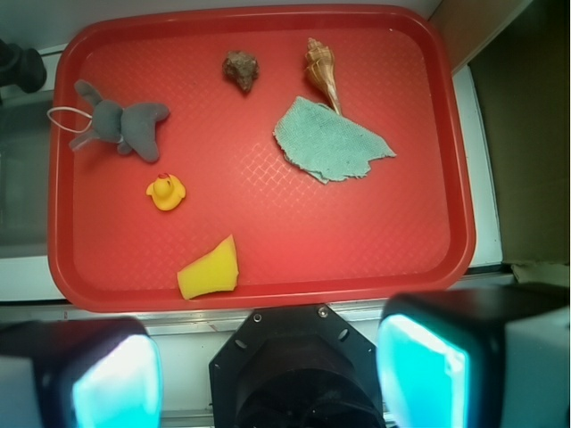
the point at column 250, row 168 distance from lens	11 inches
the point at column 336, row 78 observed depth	11 inches
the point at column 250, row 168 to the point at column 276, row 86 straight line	3 inches
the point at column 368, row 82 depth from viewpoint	11 inches
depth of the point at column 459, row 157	11 inches
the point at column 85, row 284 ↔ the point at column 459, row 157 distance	15 inches
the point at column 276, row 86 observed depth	11 inches
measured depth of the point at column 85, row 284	11 inches
